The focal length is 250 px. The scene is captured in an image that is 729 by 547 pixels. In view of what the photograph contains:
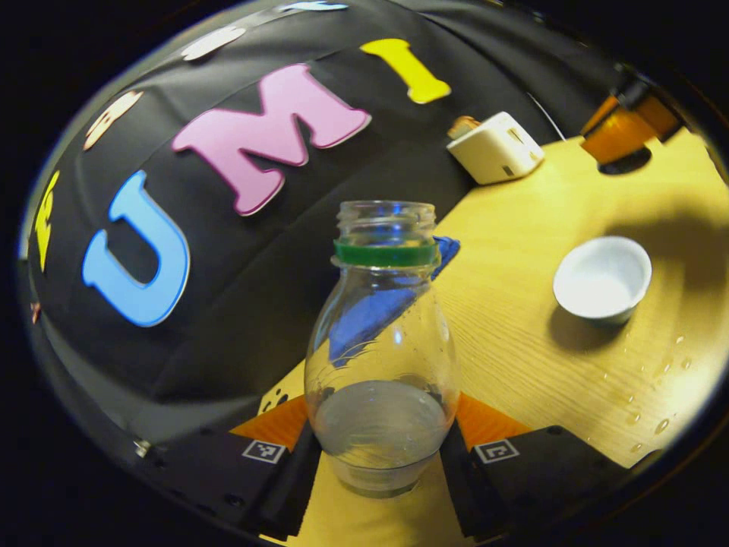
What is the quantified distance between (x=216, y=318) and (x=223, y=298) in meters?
0.05

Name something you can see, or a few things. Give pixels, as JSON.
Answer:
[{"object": "open white teacup", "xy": [602, 277]}]

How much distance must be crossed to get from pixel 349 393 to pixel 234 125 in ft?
1.69

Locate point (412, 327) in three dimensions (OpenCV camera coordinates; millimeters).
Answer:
(15, 20, 75)

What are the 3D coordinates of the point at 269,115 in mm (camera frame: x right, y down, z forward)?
(-191, -345, 349)

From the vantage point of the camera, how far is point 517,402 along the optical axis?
0.445 ft

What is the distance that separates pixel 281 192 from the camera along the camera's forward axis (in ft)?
1.33

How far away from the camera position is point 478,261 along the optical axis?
33.4cm

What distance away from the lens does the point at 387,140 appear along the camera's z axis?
0.44 meters

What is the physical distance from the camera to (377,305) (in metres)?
0.07

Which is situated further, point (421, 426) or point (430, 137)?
point (430, 137)

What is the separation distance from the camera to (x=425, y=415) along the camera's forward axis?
0.233 ft

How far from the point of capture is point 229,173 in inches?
14.29

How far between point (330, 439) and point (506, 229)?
0.39 m

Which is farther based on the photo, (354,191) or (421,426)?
(354,191)

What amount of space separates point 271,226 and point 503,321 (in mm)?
403

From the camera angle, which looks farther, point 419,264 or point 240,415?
point 240,415

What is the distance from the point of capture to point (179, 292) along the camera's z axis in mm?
381
